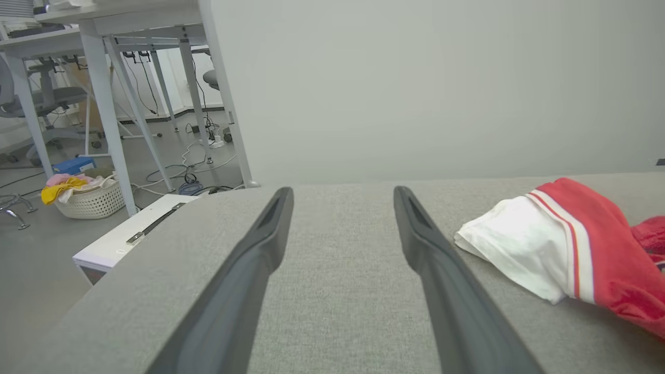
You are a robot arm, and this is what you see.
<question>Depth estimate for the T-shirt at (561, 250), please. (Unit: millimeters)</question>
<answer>Its depth is about 224 millimeters.</answer>
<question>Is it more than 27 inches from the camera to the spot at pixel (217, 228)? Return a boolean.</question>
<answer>false</answer>
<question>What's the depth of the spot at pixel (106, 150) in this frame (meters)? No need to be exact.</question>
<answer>Roughly 1.98 meters from the viewpoint.</answer>
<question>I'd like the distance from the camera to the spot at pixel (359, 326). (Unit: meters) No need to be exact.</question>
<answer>It's about 0.22 meters away.</answer>
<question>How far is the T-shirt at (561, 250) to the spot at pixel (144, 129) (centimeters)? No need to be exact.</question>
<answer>Looks like 147 centimeters.</answer>
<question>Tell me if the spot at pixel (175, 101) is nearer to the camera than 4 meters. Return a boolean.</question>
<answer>true</answer>
